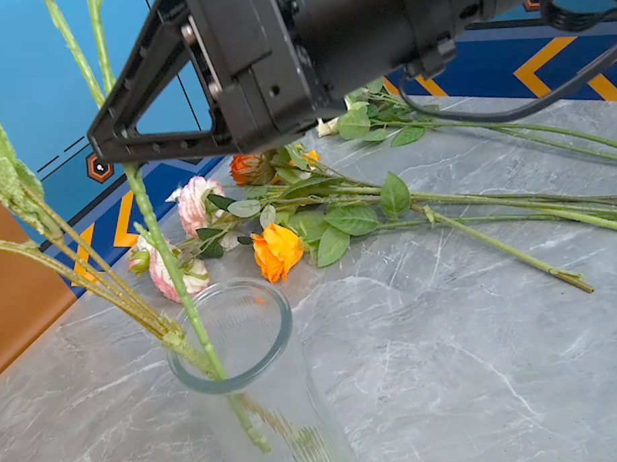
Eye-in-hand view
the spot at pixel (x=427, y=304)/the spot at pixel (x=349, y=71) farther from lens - the spot at pixel (x=427, y=304)
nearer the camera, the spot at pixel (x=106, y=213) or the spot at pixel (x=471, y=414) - the spot at pixel (x=471, y=414)
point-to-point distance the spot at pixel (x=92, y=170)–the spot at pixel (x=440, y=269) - 48.0 cm
